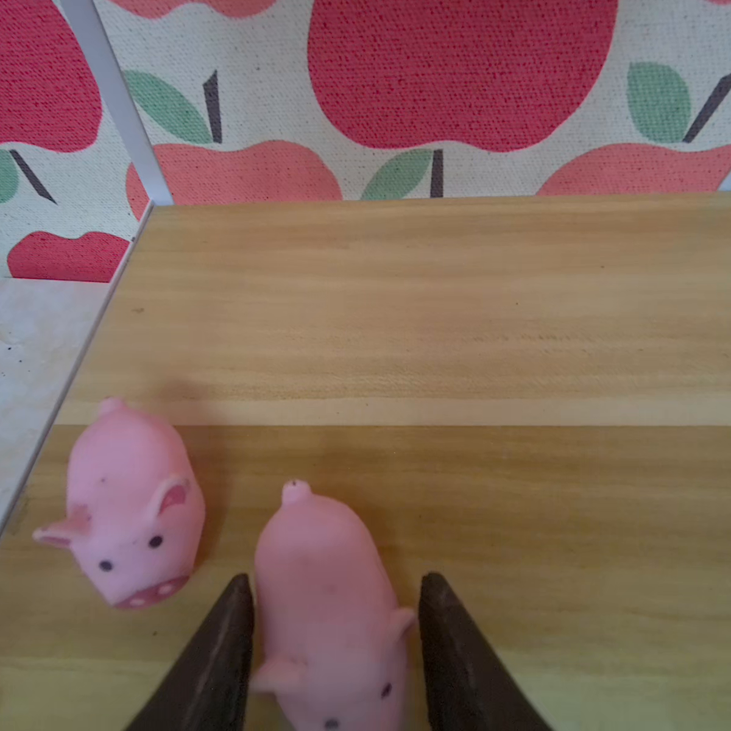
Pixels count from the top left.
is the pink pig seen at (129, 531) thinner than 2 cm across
no
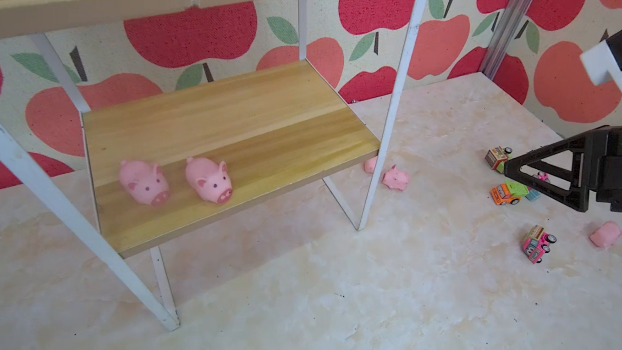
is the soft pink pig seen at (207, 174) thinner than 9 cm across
yes
